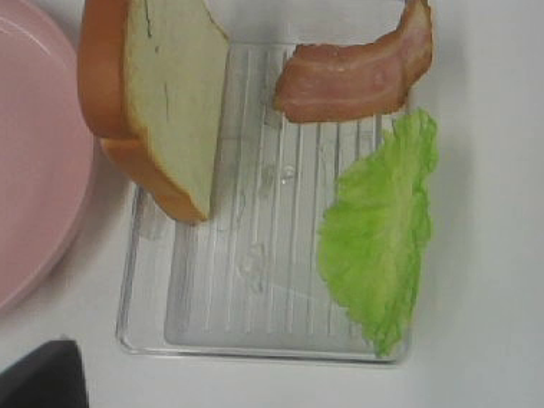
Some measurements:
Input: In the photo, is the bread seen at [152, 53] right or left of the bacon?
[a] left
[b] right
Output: a
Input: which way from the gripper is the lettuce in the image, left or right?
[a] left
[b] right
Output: b
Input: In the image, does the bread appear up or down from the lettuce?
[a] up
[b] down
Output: a
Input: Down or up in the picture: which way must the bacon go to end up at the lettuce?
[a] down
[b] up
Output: a
